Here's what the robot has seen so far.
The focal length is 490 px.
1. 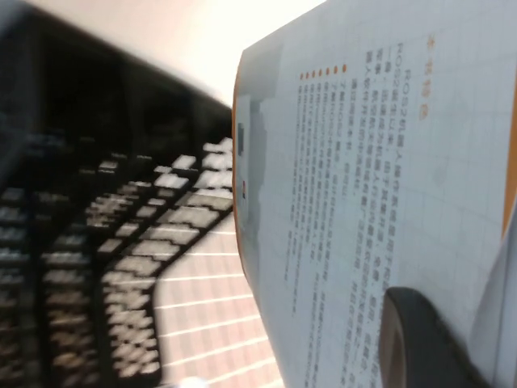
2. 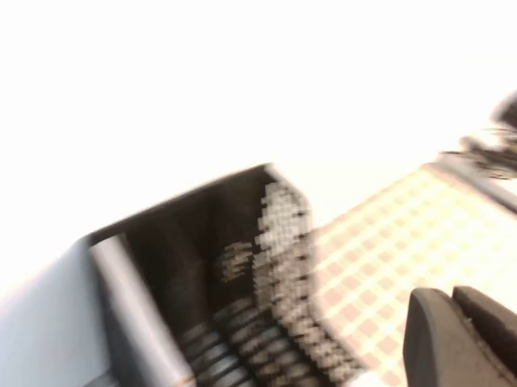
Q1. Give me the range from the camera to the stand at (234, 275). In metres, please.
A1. 0.776 meters

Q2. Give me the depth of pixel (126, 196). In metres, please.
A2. 0.551 meters

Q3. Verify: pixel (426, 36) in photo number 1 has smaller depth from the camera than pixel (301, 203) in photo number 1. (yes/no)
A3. yes

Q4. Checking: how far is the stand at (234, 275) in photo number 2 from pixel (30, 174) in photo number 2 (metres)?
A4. 0.394 meters

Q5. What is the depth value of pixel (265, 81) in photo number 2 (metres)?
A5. 0.590 meters

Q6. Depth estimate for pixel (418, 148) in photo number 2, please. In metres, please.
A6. 1.071 meters

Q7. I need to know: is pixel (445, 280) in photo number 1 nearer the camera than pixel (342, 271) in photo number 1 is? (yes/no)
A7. yes

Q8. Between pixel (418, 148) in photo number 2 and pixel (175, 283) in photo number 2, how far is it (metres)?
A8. 0.671 meters

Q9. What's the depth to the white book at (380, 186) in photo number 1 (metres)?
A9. 0.133 meters

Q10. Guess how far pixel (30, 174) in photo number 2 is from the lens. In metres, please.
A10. 0.452 meters

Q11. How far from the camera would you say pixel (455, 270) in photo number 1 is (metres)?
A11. 0.104 meters

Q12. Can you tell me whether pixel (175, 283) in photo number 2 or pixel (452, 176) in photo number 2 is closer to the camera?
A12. pixel (175, 283) in photo number 2

